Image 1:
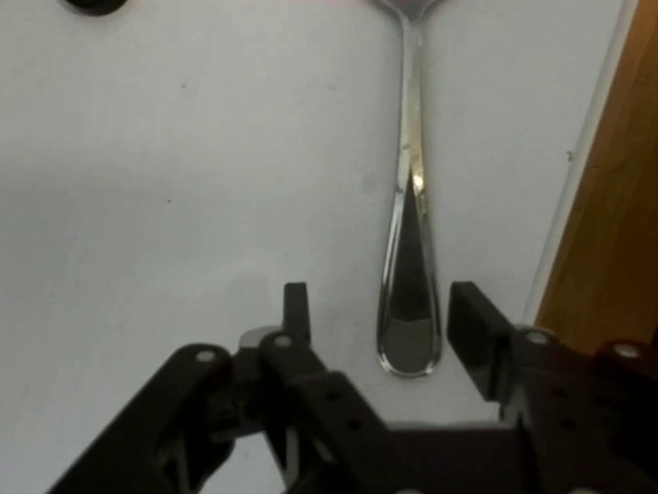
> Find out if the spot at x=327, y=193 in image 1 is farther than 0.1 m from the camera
yes
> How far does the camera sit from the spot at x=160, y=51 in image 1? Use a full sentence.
Along the camera's viewing axis, the spot at x=160, y=51 in image 1 is 0.204 m out.
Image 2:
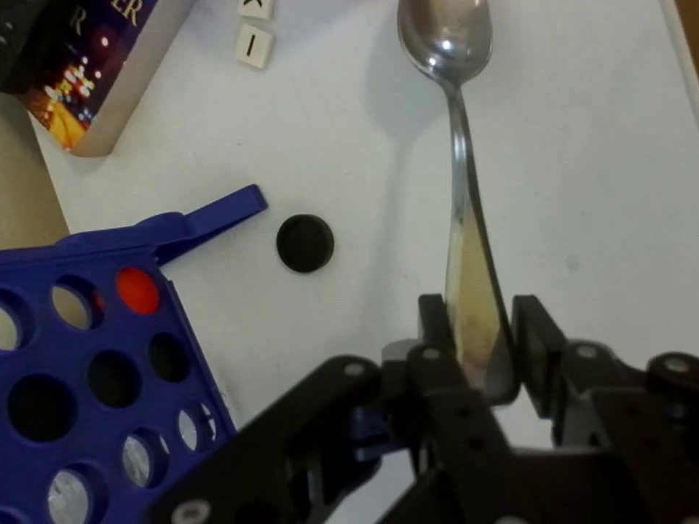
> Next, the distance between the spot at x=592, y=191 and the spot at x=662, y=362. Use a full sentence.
In the real scene, the spot at x=592, y=191 and the spot at x=662, y=362 are separated by 0.141 m, point to point.
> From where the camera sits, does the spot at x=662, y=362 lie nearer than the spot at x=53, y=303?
yes
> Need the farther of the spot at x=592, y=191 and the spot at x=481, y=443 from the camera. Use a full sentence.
Of the two, the spot at x=592, y=191 and the spot at x=481, y=443, the farther is the spot at x=592, y=191.
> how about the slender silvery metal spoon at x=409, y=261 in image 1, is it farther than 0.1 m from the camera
yes
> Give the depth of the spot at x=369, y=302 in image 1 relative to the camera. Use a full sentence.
The scene depth at the spot at x=369, y=302 in image 1 is 0.193 m.
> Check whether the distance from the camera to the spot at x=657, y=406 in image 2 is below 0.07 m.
no
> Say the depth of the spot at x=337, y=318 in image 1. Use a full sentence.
The depth of the spot at x=337, y=318 in image 1 is 0.194 m.
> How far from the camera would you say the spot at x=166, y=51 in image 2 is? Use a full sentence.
The estimated depth of the spot at x=166, y=51 in image 2 from the camera is 0.316 m.
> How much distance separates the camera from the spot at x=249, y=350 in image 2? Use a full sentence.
The spot at x=249, y=350 in image 2 has a depth from the camera of 0.324 m.
